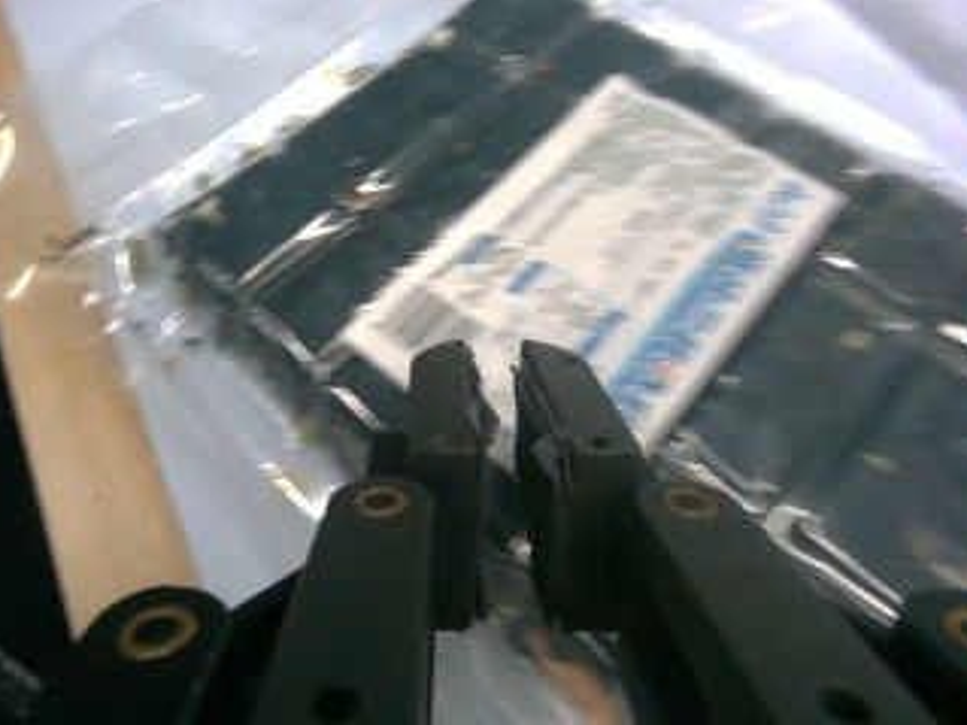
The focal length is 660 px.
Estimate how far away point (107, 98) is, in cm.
18.9
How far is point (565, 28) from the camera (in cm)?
19.4
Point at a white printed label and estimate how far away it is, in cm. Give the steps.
Position in the image: (601, 271)
Edge pixels: (489, 192), (718, 367)
Span in the image = √((718 - 489)² + (367 - 192)²) = 288 px
Physical span ≈ 6.9 cm
Distance = focal length · physical span / span in the image = 660 · 6.9 / 288 = 15.8 cm
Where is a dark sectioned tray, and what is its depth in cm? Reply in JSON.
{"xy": [889, 344], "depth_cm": 14.6}
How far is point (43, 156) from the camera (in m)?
0.181
